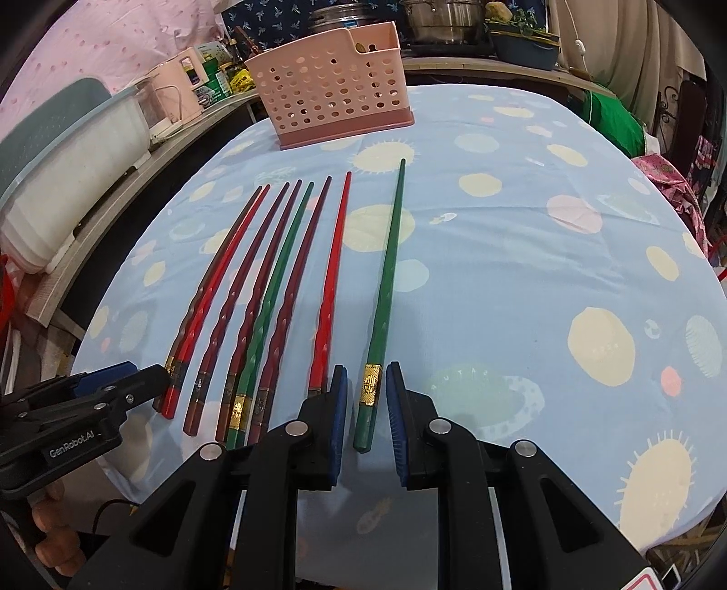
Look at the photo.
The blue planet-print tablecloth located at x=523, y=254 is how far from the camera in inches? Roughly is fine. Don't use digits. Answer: Six inches
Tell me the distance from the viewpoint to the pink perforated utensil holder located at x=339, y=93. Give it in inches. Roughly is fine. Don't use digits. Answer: Ten inches
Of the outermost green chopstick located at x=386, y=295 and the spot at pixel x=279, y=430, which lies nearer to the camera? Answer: The spot at pixel x=279, y=430
